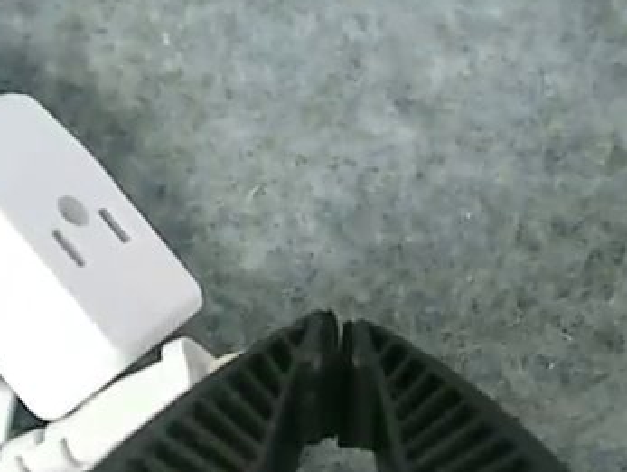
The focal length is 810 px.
what depth is the spot at pixel (447,286) at
In cm, please.
=> 15.5 centimetres.
Is the spot at pixel (432,369) farther from the camera than the spot at pixel (600,33), or is it the other way around?
=> The spot at pixel (600,33).
Could you estimate how far the spot at pixel (501,196) is from the camera? In cm, please.
=> 15.6 centimetres.
